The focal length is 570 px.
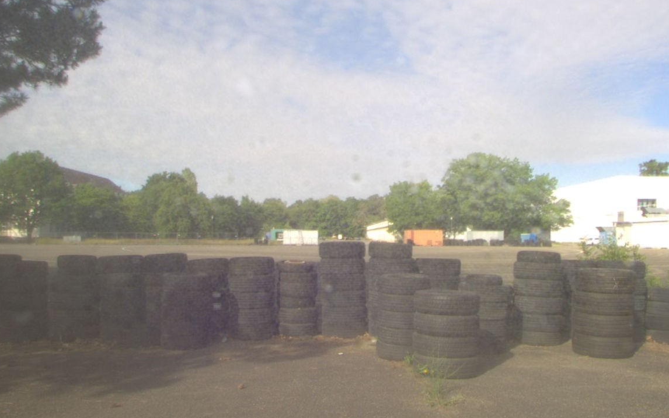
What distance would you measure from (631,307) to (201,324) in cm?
526

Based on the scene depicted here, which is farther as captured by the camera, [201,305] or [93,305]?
[93,305]

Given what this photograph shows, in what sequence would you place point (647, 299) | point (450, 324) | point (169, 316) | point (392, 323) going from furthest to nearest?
point (647, 299) → point (169, 316) → point (392, 323) → point (450, 324)

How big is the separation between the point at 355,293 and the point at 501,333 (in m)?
2.02

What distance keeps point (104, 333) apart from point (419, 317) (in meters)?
4.55

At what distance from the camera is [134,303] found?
7889 millimetres

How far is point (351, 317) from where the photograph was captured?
7928mm

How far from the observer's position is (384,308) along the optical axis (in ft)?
21.5

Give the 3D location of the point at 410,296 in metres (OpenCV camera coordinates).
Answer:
(0.87, 0.97, 6.58)

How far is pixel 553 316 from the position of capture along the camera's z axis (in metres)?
7.65

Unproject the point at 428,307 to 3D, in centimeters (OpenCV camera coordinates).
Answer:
(95, 96, 580)

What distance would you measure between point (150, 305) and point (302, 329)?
7.24 feet

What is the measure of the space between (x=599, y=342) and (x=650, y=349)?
4.06 feet

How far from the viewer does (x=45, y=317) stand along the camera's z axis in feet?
26.1

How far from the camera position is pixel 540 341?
298 inches

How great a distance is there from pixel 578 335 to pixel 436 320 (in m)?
2.55

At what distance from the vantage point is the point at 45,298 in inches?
315

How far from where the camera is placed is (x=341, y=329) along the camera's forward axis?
789 cm

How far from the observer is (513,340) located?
7931 mm

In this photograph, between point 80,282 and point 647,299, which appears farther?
point 647,299

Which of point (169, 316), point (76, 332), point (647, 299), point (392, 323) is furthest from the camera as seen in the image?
point (647, 299)

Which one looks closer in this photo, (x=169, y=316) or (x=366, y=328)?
(x=169, y=316)

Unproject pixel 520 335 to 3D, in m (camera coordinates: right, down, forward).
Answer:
(2.49, 1.65, 7.75)
